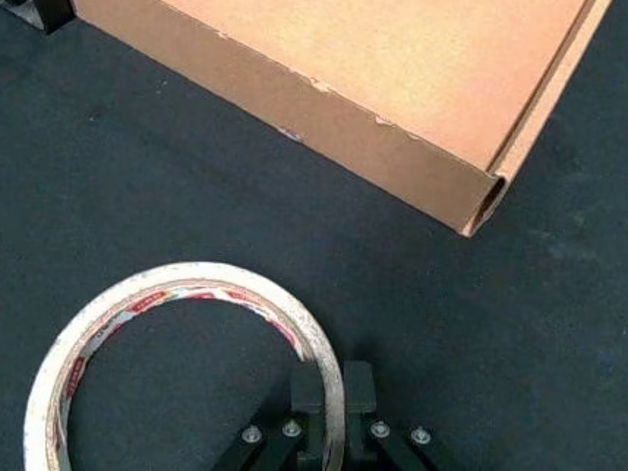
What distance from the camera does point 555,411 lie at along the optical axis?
189 mm

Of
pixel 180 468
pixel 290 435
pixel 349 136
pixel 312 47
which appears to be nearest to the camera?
pixel 290 435

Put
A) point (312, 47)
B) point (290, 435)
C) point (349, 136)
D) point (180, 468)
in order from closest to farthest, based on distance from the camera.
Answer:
1. point (290, 435)
2. point (180, 468)
3. point (349, 136)
4. point (312, 47)

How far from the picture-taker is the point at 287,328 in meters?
0.189

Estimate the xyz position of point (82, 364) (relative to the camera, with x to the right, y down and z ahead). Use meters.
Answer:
(-0.073, 0.041, 0.184)

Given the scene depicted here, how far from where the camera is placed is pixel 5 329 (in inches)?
7.42

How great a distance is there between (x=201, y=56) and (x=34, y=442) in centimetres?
14.6

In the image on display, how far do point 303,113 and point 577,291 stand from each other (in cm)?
11.9

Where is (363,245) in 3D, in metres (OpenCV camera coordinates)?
(0.018, 0.003, 0.211)

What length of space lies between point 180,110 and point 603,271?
0.575 ft

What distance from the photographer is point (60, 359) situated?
17.8 cm

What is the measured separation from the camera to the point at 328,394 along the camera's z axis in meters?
0.180

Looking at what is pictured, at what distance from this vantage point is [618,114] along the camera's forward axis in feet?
0.817

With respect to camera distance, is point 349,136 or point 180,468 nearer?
point 180,468

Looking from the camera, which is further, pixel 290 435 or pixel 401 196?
pixel 401 196

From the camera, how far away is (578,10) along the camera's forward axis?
0.276 m

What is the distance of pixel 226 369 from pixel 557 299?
118mm

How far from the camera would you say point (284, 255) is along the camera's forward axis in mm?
207

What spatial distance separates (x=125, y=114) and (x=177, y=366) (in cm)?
10.6

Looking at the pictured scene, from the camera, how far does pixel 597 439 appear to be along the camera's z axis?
0.186 m

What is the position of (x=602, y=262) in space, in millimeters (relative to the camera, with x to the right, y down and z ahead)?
(107, 10, 215)

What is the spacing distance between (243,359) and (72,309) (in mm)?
60
